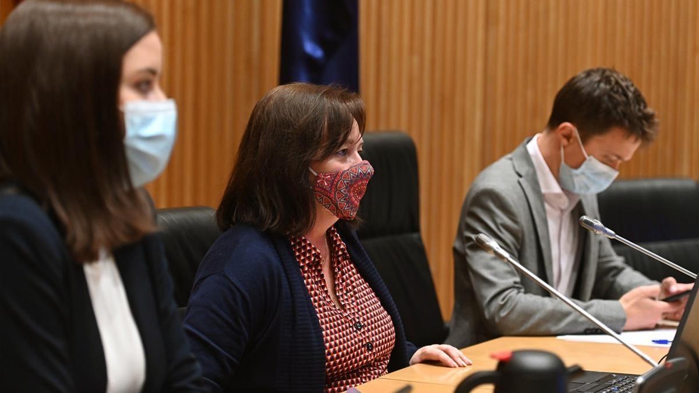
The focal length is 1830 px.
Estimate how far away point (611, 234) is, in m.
4.70
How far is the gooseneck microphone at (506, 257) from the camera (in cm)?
382.4
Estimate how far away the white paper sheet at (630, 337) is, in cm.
522.7
